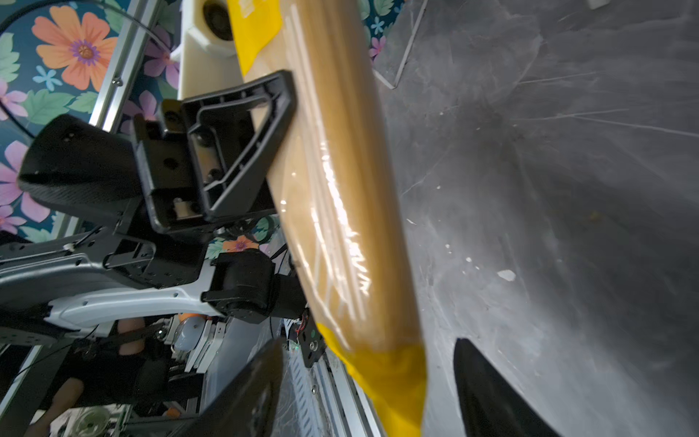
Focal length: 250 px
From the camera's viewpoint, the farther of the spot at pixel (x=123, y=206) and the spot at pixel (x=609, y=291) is the spot at pixel (x=123, y=206).
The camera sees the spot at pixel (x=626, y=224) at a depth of 15.9cm.
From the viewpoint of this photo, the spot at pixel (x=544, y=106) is 22.5cm away.
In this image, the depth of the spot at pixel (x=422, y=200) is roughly 30.4cm.
